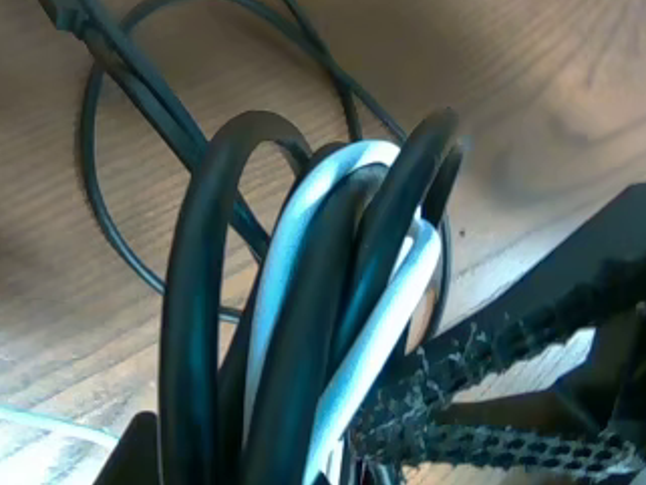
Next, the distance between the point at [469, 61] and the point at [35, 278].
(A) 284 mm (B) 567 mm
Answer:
(A) 284 mm
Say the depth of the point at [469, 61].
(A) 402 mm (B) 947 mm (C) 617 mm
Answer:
(A) 402 mm
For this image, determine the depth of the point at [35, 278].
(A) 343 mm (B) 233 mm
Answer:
(B) 233 mm
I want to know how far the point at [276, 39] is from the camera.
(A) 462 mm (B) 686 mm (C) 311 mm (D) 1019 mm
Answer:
(C) 311 mm
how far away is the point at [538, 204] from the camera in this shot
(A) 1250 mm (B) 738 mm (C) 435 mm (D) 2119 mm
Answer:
(C) 435 mm
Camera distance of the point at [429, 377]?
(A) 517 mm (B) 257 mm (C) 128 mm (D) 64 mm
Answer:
(C) 128 mm
